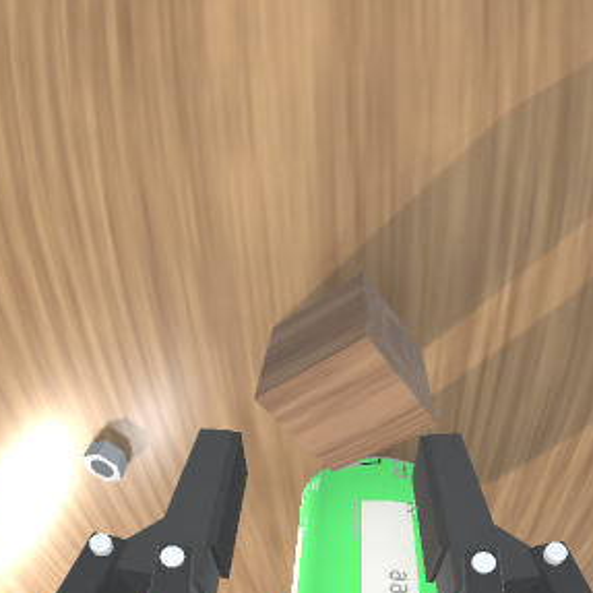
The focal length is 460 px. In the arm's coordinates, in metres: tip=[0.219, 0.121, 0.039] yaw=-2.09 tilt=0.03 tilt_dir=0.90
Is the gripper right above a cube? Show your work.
Cube: pixel (346, 377)
Spot straight below the gripper: (333, 399)
Error right in the image: about 0.004 m
Error up in the image: about 0.009 m
Image right, in the arm's axes = (cos(yaw), sin(yaw)) = (cos(-2.09), sin(-2.09)) = (-0.496, -0.868)
Image up, in the arm's axes = (-sin(yaw), cos(yaw)) = (0.868, -0.496)
Move = error right * image right + error up * image up = 0.004 * (-0.496, -0.868) + 0.009 * (0.868, -0.496) = (0.006, -0.008) m
New position = tip + move = (0.219, 0.121) + (0.006, -0.008) = (0.225, 0.113) m
Length of the move = sqrt(0.006^2 + (-0.008)^2) = 0.010 m
Lined up (within 0.02 m)? 0.010 < 0.02, so yes
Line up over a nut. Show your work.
Nut: pixel (110, 455)
Spot straight below the gripper: (333, 399)
Error right in the image: about -0.107 m
Error up in the image: about -0.076 m
Image right, in the arm's axes = (cos(yaw), sin(yaw)) = (cos(-2.09), sin(-2.09)) = (-0.496, -0.868)
Image up, in the arm's axes = (-sin(yaw), cos(yaw)) = (0.868, -0.496)
Move = error right * image right + error up * image up = -0.107 * (-0.496, -0.868) + (-0.076) * (0.868, -0.496) = (-0.013, 0.131) m
New position = tip + move = (0.219, 0.121) + (-0.013, 0.131) = (0.206, 0.252) m
Length of the move = sqrt((-0.013)^2 + 0.131^2) = 0.132 m
Lined up before the move (within 0.02 m)? 0.132 >= 0.02, so no
